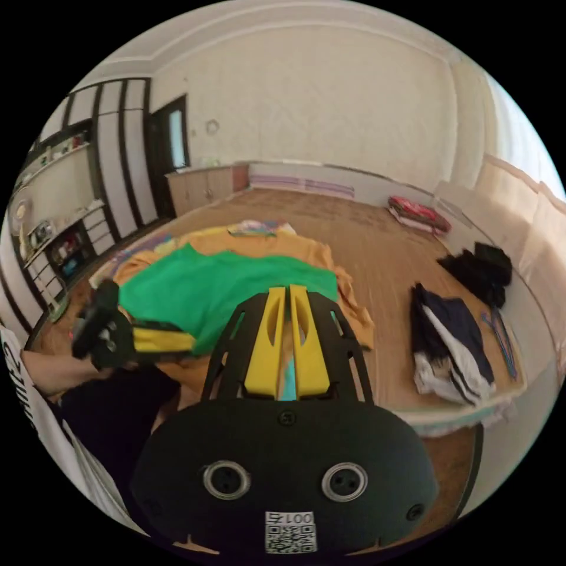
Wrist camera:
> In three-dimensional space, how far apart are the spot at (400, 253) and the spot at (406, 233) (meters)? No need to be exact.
0.44 meters
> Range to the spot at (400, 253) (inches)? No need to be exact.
30 inches
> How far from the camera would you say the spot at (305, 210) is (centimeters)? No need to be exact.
115 centimeters
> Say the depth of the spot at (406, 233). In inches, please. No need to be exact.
40 inches
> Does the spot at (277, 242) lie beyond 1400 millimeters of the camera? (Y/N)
N
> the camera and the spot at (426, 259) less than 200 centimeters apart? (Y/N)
Y
